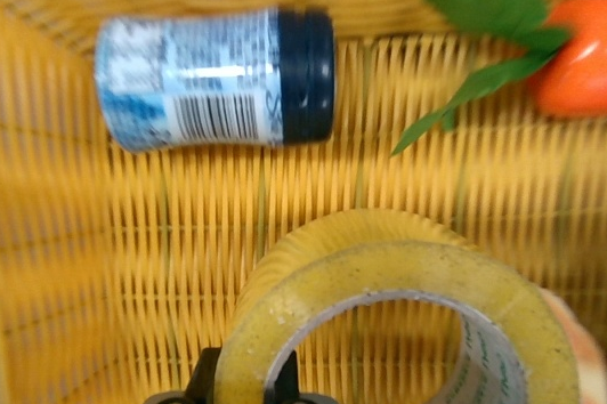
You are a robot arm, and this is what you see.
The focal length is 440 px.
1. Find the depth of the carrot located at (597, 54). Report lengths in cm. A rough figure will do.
That's 14 cm.
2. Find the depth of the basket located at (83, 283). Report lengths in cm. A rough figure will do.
That's 20 cm.
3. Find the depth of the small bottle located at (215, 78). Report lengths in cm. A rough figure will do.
That's 14 cm.
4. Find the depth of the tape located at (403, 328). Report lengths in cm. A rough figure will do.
That's 21 cm.
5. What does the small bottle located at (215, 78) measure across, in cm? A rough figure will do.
My estimate is 4 cm.
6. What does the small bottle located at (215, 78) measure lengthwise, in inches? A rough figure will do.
Somewhere around 3 in.
